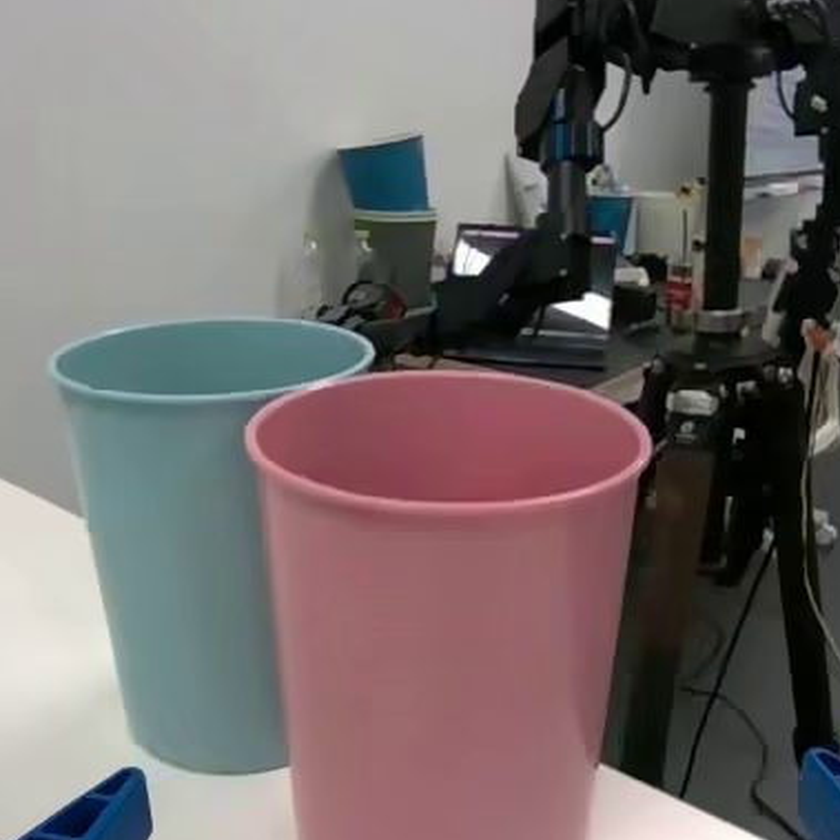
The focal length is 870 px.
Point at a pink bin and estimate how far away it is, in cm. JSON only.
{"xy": [446, 603], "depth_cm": 30.2}
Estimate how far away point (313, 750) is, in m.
0.362
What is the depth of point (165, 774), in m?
0.486
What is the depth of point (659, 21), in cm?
62.0
